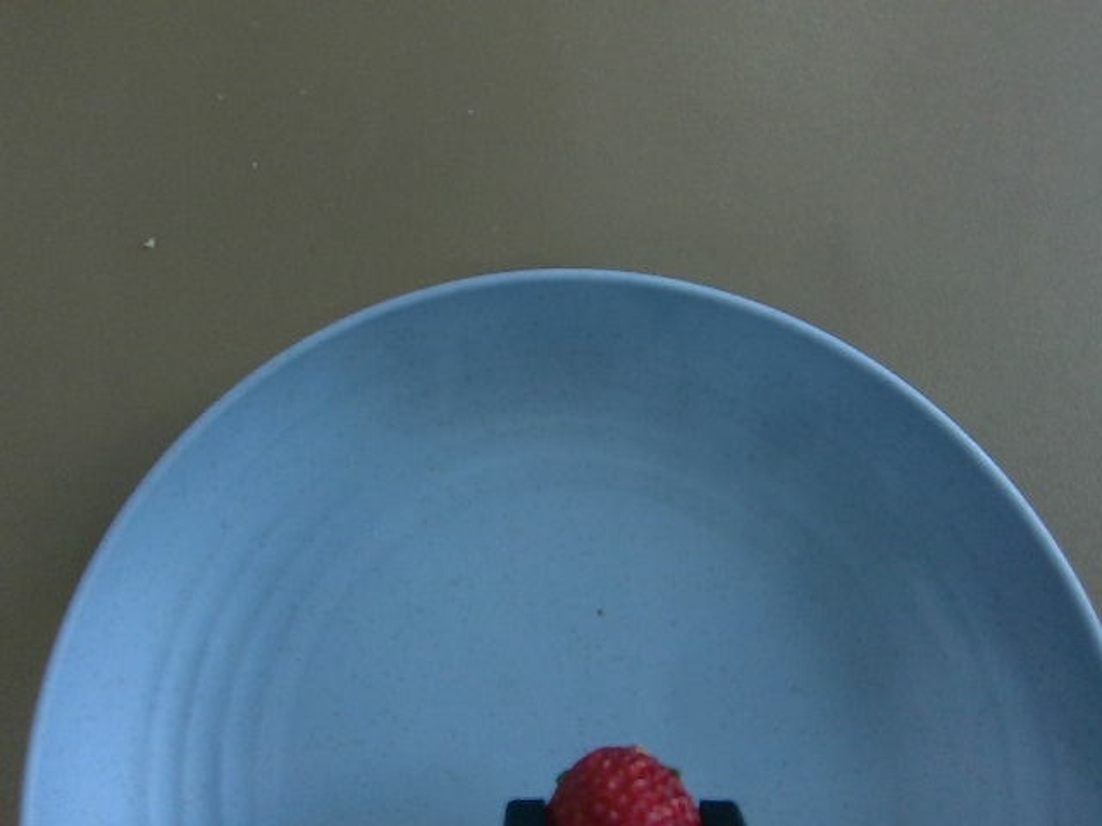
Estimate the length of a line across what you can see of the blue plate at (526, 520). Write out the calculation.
Real size ≈ 19.6 cm
Edges: (100, 548), (1056, 548)
Size in the image = 1056 − 100 = 956 px
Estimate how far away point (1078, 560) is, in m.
0.181
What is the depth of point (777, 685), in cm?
18.0
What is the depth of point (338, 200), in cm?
21.2
